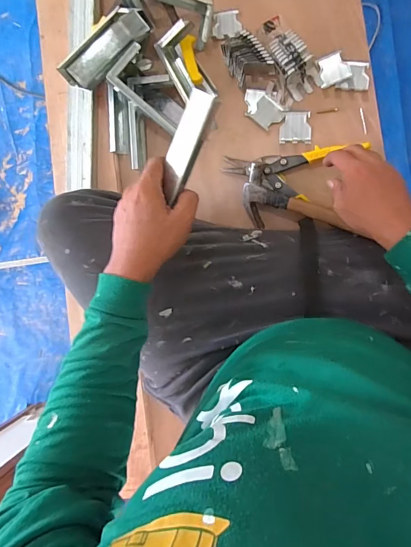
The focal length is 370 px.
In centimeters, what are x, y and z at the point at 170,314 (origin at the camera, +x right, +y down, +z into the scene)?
(-4.5, 5.1, 51.1)

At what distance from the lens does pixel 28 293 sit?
1.549m

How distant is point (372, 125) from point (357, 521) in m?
0.552

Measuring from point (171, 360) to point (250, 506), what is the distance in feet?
1.022

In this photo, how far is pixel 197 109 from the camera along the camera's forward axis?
0.387 meters

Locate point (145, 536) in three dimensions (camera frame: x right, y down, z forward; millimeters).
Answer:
(-31, 136, 220)

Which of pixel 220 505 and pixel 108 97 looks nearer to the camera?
pixel 220 505

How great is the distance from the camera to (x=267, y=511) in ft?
0.703

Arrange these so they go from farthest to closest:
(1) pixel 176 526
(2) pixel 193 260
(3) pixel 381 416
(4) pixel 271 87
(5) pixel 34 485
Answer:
(4) pixel 271 87, (2) pixel 193 260, (5) pixel 34 485, (3) pixel 381 416, (1) pixel 176 526

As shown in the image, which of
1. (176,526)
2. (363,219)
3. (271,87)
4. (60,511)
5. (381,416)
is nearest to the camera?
(176,526)

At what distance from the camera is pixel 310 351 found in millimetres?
370

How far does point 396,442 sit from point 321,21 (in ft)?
2.064

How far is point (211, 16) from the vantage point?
594mm

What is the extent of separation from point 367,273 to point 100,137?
19.97 inches

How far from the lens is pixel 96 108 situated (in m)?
0.649

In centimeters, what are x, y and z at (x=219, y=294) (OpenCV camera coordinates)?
(2.0, 2.5, 50.8)

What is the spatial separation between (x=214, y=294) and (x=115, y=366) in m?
0.166

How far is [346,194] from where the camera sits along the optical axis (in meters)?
0.445

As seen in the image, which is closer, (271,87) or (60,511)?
(60,511)

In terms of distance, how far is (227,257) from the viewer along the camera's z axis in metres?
0.517

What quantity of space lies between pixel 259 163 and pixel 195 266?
207 mm

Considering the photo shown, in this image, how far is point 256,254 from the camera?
518 mm

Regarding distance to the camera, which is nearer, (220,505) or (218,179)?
(220,505)
